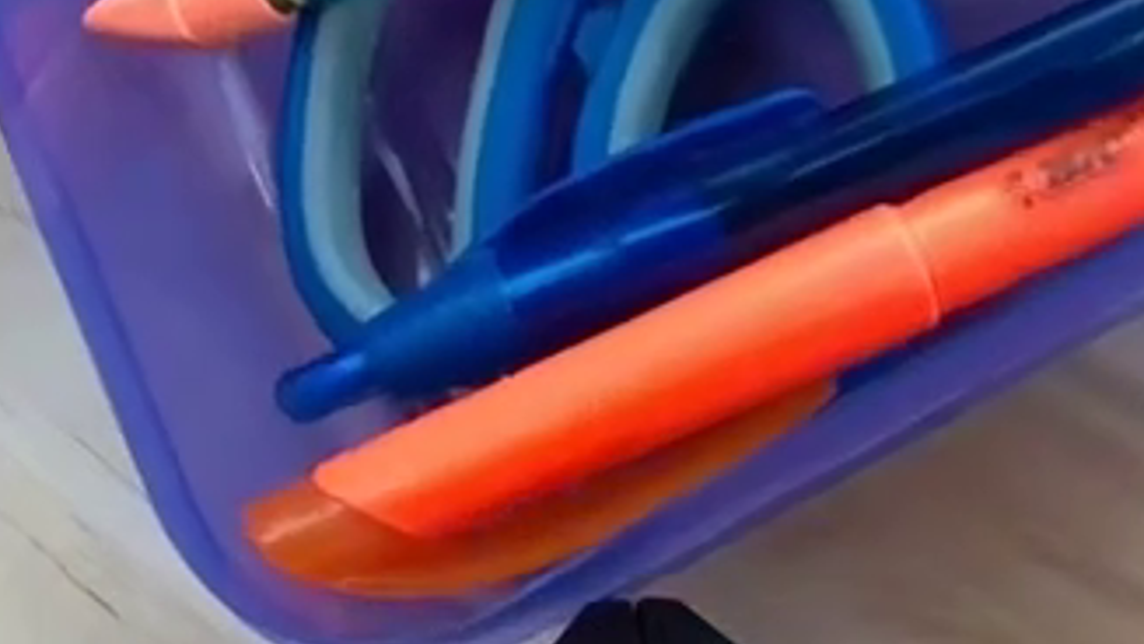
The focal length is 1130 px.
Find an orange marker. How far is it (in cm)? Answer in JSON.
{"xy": [858, 288], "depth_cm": 9.4}
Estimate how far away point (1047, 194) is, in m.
0.093
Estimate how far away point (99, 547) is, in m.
0.150
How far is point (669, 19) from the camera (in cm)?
11.3
